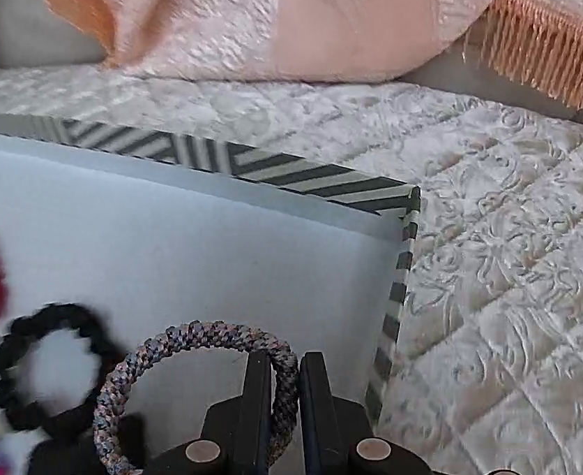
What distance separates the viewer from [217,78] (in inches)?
11.04

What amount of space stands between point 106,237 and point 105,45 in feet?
0.671

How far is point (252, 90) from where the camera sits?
10.77 inches

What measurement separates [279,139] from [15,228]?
15.8cm

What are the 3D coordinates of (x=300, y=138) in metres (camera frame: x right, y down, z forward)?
(0.005, -0.056, 0.238)

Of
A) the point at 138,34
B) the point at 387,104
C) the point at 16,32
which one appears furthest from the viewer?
the point at 16,32

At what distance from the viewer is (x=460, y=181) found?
0.696 ft

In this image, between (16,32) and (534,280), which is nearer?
(534,280)

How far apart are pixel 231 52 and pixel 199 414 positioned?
222 millimetres

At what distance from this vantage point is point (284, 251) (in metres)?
0.185

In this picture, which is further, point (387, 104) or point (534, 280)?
point (387, 104)

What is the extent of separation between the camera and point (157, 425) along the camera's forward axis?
143mm

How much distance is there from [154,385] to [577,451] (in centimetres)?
17.0

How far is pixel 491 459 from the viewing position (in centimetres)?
13.1

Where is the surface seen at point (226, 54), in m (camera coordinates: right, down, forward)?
(-0.042, -0.122, 0.266)

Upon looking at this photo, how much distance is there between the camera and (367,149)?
0.757ft

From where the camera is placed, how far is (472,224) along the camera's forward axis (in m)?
0.195

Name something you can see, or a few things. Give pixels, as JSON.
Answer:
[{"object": "braided grey-lilac bracelet", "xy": [160, 362]}]
